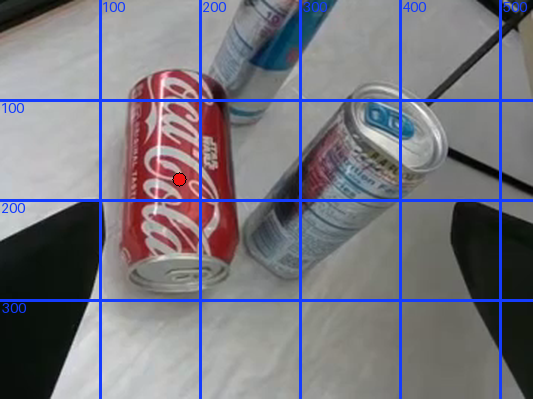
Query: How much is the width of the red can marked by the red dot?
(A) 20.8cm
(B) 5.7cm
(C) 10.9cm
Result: B
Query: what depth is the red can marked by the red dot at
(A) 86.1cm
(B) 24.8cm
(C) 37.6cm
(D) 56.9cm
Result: B
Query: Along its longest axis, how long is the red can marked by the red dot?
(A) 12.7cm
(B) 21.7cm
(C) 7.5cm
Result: A
